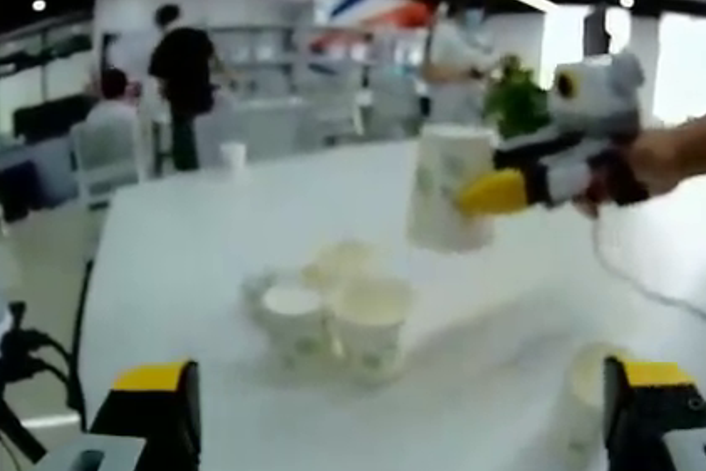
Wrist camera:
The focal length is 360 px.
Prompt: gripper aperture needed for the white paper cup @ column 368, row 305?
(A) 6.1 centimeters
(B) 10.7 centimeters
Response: A

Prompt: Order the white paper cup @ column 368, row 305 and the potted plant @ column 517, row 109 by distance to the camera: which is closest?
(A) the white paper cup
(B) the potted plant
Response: A

